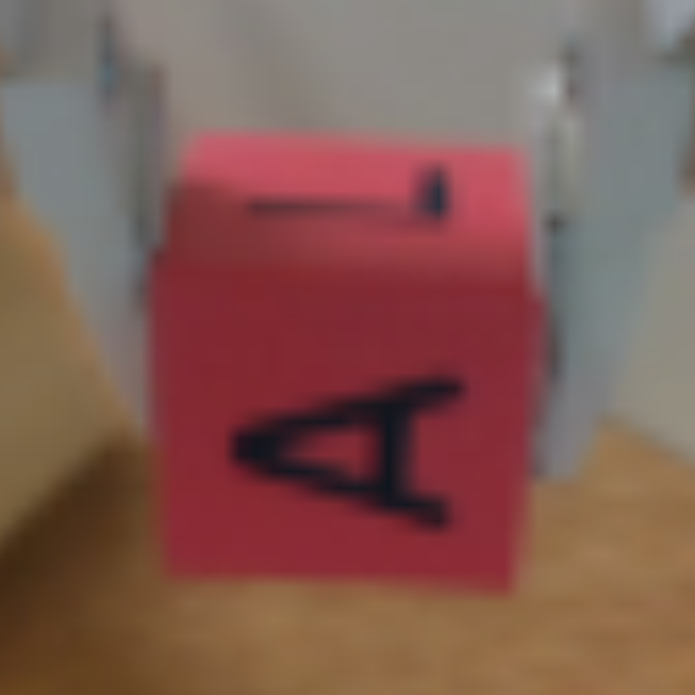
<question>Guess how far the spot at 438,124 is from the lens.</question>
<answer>16.4 inches.</answer>
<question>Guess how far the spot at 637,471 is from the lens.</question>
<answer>19.1 inches.</answer>
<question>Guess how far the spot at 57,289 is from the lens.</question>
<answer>18.2 inches.</answer>
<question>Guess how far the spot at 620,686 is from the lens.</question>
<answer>17.8 inches.</answer>
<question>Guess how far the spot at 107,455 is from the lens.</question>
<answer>20.4 inches.</answer>
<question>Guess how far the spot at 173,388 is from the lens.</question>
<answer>7.5 inches.</answer>
